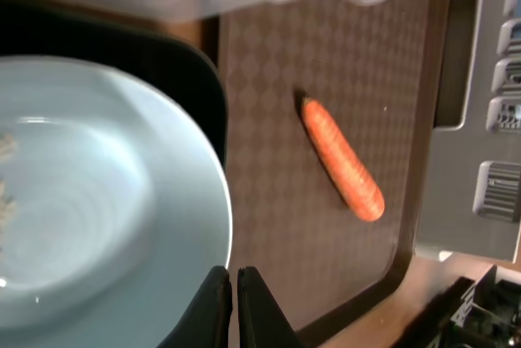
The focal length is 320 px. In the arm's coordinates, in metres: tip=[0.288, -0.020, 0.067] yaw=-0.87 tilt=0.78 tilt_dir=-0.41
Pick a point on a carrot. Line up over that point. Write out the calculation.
Carrot: pixel (354, 182)
Going straight down, the gripper lands at: (135, 228)
Error right in the picture ≈ 0.167 m
Error up in the picture ≈ 0.004 m
Picture right, in the arm's axes = (cos(yaw), sin(yaw)) = (cos(-0.87), sin(-0.87)) = (0.645, -0.764)
Picture up, in the arm's axes = (-sin(yaw), cos(yaw)) = (0.764, 0.645)
Move = error right * picture right + error up * picture up = 0.167 * (0.645, -0.764) + 0.004 * (0.764, 0.645) = (0.111, -0.125) m
Target = tip + move = (0.288, -0.020) + (0.111, -0.125) = (0.399, -0.145) m
Length of the move = sqrt(0.111^2 + (-0.125)^2) = 0.167 m
Lined up already (within 0.02 m)? 0.167 >= 0.02, so no
